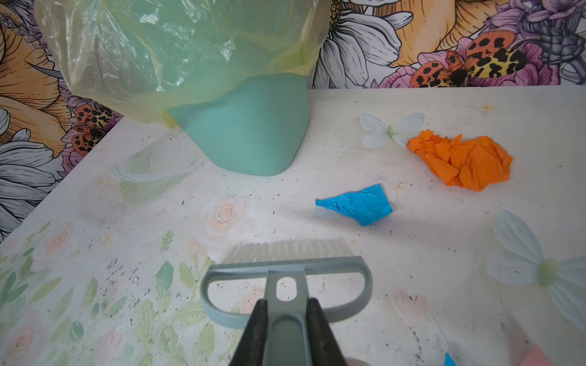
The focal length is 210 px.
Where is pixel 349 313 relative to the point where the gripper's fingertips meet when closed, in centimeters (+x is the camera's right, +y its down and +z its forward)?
(3.3, 0.6, 1.0)

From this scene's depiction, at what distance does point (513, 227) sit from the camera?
9.25 inches

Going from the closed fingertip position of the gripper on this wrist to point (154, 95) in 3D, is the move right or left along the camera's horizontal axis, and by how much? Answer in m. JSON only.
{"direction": "left", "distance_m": 0.126}

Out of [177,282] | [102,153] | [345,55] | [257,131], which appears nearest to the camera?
[257,131]

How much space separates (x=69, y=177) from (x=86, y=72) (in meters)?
0.54

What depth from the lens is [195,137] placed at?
1.084 ft

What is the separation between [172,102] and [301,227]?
0.21 m

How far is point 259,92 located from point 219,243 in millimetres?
215

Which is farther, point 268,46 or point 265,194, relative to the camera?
point 265,194

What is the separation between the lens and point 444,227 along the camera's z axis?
25.3cm

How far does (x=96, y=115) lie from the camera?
24.57 inches

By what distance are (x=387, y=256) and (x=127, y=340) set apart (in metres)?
0.36

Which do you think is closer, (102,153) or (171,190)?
(171,190)

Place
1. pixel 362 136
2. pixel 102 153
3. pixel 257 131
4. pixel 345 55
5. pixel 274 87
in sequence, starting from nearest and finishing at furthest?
1. pixel 274 87
2. pixel 257 131
3. pixel 362 136
4. pixel 345 55
5. pixel 102 153

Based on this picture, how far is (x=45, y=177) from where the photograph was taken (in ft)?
1.80

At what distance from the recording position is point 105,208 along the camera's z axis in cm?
44.1

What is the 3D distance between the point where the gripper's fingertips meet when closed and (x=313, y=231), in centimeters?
20.3

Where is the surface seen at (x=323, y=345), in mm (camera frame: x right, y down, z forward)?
(11, 43, 62)

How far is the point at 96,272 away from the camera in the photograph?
1.172 ft

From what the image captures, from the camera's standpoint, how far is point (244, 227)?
0.33 meters

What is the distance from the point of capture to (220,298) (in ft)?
0.92

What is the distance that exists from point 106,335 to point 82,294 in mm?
99

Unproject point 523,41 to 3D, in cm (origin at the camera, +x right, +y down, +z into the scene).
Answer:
(34.9, -21.1, 30.5)

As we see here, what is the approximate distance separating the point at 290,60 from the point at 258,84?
0.04 m

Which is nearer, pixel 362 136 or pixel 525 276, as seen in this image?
pixel 525 276

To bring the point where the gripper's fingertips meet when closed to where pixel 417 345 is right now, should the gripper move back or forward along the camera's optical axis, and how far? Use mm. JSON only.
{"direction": "forward", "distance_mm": 111}

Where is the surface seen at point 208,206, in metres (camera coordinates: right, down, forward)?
(-0.142, 0.022, 0.367)
